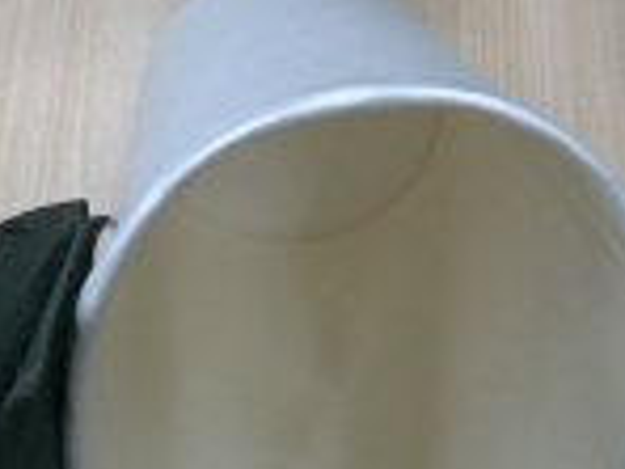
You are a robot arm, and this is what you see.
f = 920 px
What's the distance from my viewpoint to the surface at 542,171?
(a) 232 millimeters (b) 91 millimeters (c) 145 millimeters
b
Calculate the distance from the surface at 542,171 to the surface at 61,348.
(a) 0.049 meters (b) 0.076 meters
a
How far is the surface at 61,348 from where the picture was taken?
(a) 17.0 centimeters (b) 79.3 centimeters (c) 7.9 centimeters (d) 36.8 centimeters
c
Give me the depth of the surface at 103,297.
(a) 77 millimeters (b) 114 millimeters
a
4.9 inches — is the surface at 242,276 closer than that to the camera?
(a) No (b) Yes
a
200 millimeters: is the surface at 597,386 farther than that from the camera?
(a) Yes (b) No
b
